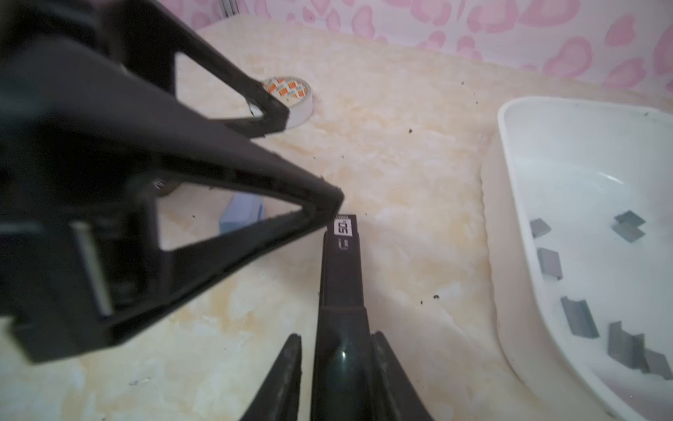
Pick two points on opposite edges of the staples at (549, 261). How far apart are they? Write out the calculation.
Real size ~ 2.3 cm
Edge pixels: (546, 248), (553, 277)
Size in pixels = sqrt((553 - 546)**2 + (277 - 248)**2) = 30 px
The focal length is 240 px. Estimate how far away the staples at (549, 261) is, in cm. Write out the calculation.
Depth = focal length * real size / size in pixels = 240 * 2.3 / 30 = 18.4 cm
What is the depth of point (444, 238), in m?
0.213
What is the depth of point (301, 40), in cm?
49.6
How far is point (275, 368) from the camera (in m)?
0.074
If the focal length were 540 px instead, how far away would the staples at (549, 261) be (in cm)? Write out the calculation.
Depth = focal length * real size / size in pixels = 540 * 2.3 / 30 = 41.4 cm
